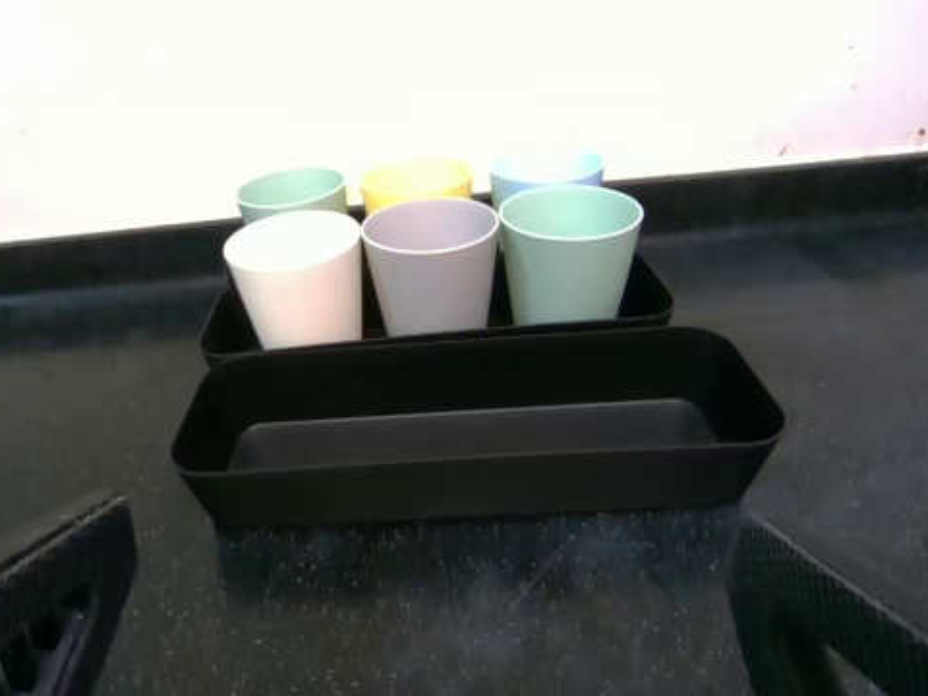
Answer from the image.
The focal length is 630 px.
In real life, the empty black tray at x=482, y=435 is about 26.7 cm long.
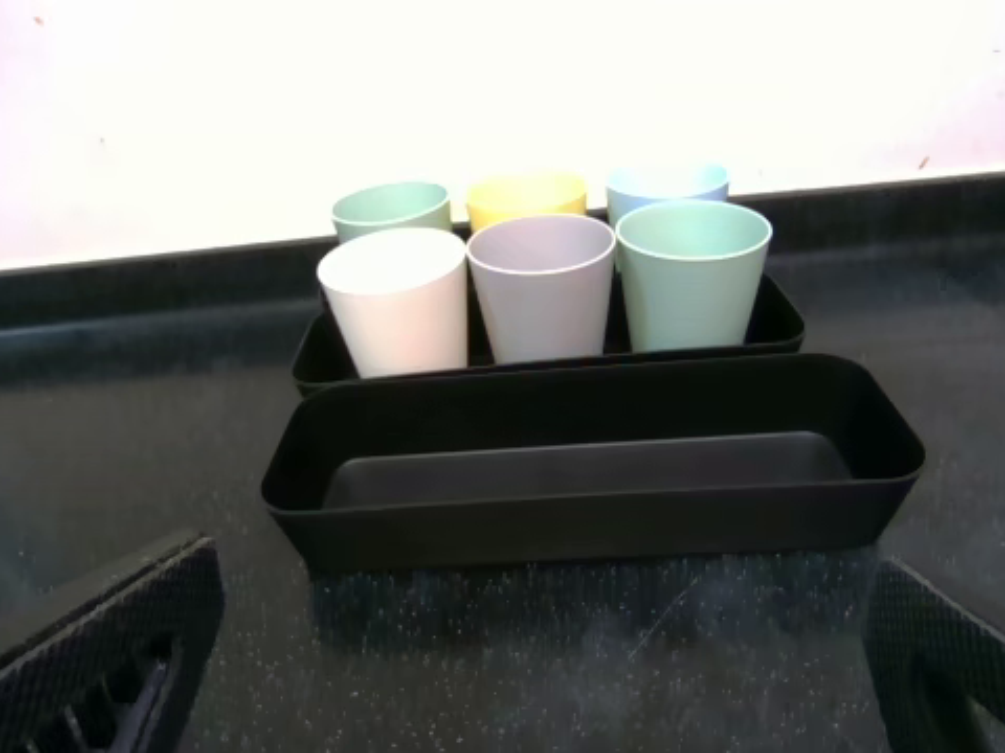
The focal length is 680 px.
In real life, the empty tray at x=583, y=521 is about 26.7 cm long.
